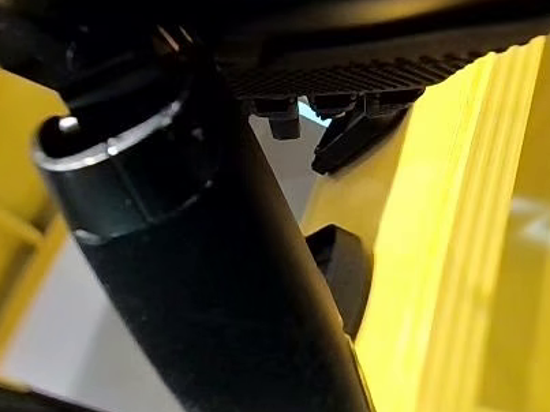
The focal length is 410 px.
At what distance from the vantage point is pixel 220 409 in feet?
0.244

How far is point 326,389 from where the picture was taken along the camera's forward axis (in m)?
0.084

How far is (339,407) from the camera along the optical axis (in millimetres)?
88

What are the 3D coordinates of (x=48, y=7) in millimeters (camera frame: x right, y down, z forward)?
(-31, -28, 58)

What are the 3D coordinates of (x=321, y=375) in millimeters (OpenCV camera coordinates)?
(9, 34, 82)

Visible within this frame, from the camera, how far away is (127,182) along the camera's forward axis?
56 mm

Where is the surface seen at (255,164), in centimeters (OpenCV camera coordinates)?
(-0.3, -0.7, 6.9)

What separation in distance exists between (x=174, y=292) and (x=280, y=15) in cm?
4.3

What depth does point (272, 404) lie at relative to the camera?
78 millimetres

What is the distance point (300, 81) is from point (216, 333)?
0.155 ft

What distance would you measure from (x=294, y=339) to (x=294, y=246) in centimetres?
1.7

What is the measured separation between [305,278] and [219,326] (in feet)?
0.065

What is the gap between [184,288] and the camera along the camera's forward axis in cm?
6.3

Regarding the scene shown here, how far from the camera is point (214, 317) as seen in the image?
6.6cm

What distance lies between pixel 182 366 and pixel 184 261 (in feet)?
0.068

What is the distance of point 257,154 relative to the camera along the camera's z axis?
71 mm

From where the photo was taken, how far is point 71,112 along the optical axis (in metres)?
0.062
